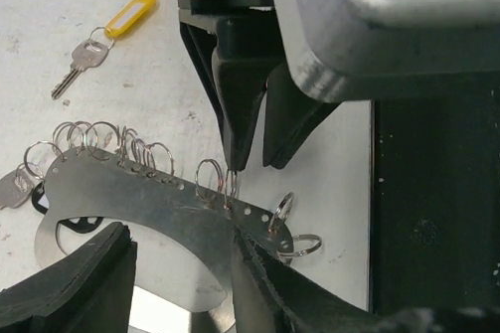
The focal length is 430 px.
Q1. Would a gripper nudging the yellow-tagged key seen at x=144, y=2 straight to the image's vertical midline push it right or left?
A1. right

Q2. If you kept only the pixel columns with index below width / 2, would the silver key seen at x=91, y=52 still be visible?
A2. yes

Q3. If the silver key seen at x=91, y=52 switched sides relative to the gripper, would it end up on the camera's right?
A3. yes

